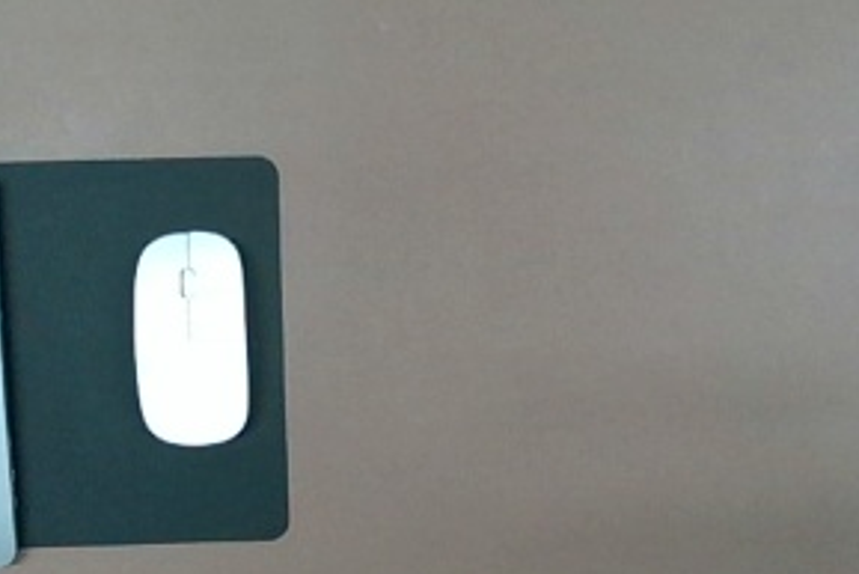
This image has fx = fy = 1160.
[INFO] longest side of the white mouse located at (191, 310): 4.5 inches
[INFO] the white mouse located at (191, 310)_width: 2.3 inches
